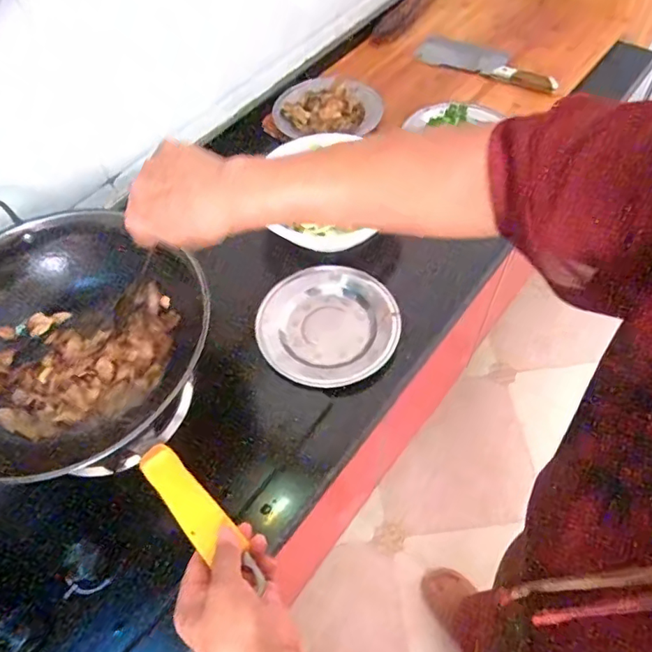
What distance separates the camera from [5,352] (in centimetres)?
68.4

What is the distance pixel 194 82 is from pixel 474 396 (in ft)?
4.986

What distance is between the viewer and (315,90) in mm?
1081

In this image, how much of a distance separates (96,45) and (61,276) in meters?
1.480

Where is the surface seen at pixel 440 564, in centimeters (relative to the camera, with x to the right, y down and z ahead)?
(29.0, 60.2, 131.4)

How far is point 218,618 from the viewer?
0.352 meters

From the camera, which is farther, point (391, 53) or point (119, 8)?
point (119, 8)

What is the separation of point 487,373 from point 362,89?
3.043 ft

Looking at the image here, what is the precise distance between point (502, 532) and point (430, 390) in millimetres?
445

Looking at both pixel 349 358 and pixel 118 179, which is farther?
pixel 118 179

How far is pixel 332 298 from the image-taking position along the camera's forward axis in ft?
2.639

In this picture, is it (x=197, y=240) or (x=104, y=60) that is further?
(x=104, y=60)

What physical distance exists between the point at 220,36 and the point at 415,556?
5.979 feet

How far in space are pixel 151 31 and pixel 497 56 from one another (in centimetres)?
124.8

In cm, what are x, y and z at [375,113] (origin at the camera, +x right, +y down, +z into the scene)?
(9.9, -42.8, 104.8)

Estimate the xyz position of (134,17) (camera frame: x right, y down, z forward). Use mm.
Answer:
(-649, -1043, 1761)

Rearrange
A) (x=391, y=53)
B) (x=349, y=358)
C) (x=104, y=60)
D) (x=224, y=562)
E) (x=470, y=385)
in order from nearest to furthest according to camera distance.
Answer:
(x=224, y=562) → (x=349, y=358) → (x=391, y=53) → (x=470, y=385) → (x=104, y=60)

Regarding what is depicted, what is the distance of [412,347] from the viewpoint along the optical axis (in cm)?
77.4

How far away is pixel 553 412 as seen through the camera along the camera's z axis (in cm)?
157.2

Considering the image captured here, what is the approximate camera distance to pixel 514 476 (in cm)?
155.9

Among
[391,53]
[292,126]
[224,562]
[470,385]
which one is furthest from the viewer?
[470,385]

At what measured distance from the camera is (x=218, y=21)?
71.93 inches

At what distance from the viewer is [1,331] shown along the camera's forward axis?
0.694m
